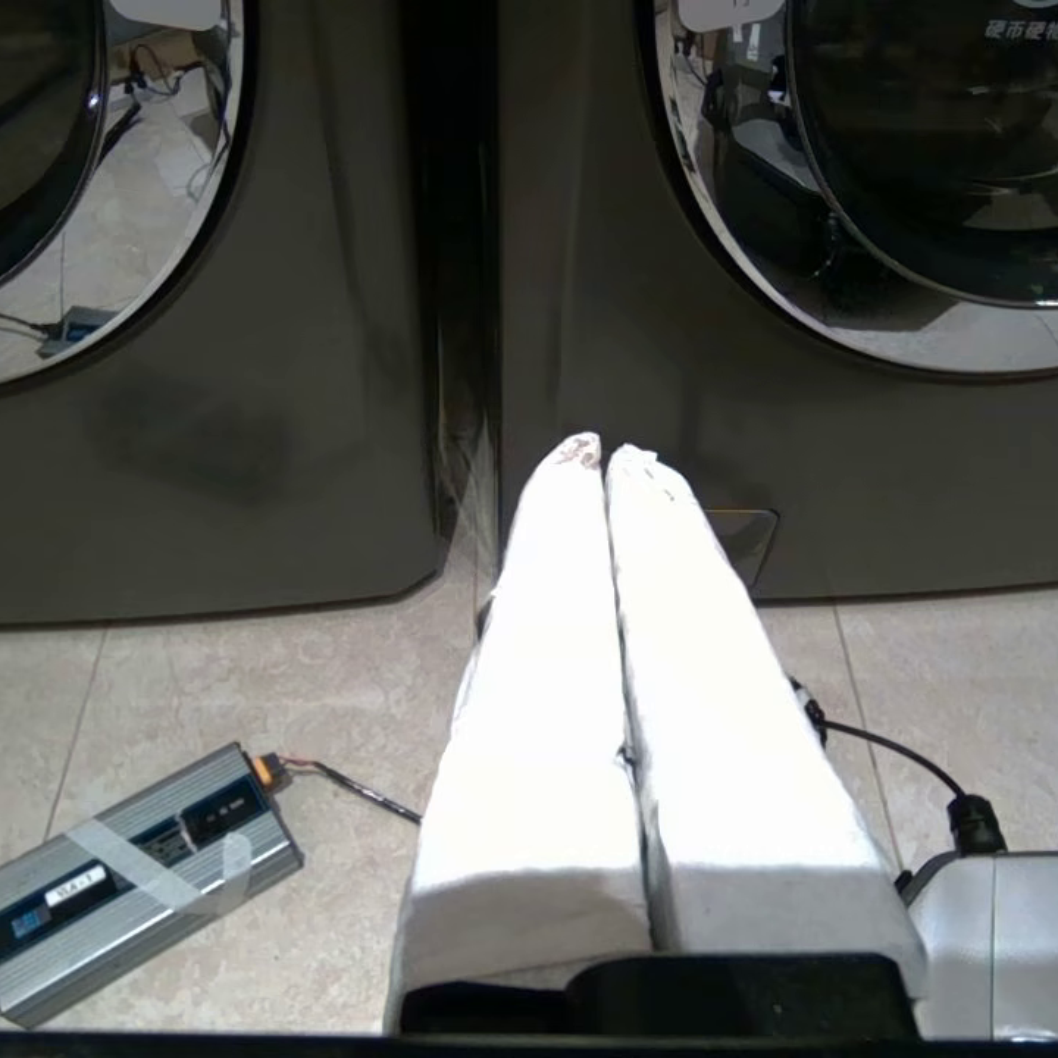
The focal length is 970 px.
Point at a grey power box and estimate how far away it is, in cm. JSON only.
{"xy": [144, 872], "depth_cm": 68.1}
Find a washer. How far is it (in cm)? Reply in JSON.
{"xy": [967, 262], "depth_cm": 59.2}
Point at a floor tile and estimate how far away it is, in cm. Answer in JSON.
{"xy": [1046, 688], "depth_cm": 84.8}
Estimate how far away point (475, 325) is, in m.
0.715
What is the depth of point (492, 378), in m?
0.705
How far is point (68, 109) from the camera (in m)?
0.496
